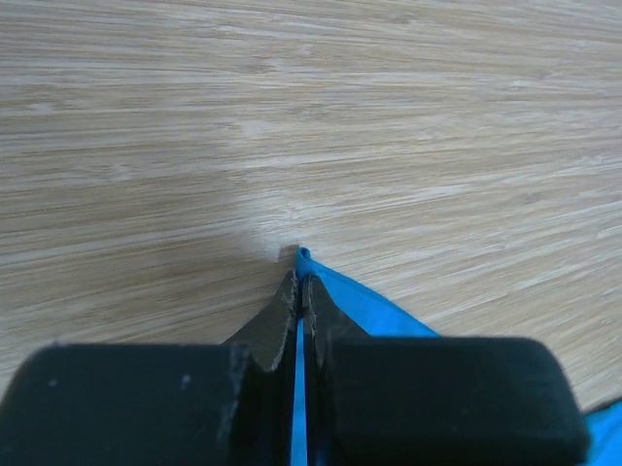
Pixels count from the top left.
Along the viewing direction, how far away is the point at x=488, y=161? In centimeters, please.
Roughly 19.9 cm.
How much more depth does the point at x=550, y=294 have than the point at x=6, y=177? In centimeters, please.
I'd say 12.8 cm.
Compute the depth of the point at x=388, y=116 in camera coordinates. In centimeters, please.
Roughly 16.7 cm.
